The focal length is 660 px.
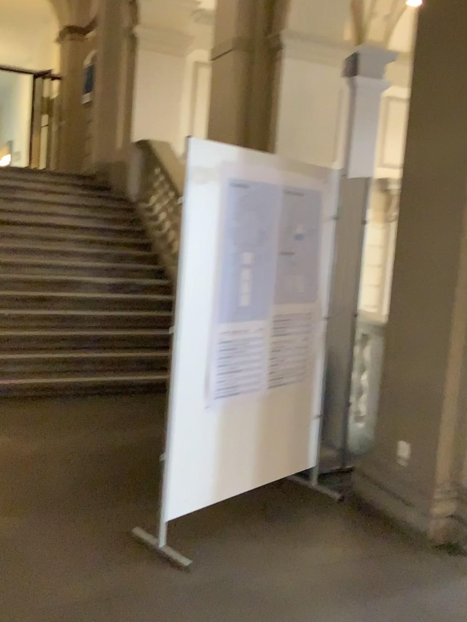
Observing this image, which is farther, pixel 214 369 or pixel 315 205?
pixel 315 205

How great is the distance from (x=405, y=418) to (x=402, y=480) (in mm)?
336

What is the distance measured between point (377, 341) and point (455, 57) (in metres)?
1.86

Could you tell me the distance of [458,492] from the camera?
3.42 meters

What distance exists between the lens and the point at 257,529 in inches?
135

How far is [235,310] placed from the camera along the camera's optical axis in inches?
131

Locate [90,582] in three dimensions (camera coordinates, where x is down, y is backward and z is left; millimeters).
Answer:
(1143, -2830, 603)

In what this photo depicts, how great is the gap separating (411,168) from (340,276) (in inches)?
33.2

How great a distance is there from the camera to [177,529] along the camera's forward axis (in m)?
3.34

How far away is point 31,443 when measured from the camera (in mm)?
4418

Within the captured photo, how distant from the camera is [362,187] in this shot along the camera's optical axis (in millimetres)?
4196

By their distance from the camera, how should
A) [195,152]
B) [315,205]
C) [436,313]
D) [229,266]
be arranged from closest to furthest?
[195,152]
[229,266]
[436,313]
[315,205]

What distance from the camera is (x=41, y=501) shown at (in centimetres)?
357

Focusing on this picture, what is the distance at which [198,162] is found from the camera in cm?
302

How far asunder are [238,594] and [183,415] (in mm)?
817

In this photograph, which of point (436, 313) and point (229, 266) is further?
point (436, 313)

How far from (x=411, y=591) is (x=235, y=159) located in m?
2.14

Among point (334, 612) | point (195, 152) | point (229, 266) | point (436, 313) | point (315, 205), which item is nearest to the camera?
point (334, 612)

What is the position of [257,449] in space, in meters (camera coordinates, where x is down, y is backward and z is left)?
(0.76, -3.65, -0.13)

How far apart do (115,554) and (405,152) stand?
2613 mm

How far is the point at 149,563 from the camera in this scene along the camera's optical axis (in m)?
3.02

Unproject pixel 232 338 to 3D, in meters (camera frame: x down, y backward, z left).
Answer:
(0.14, -3.33, 0.00)

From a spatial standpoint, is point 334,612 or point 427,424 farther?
point 427,424
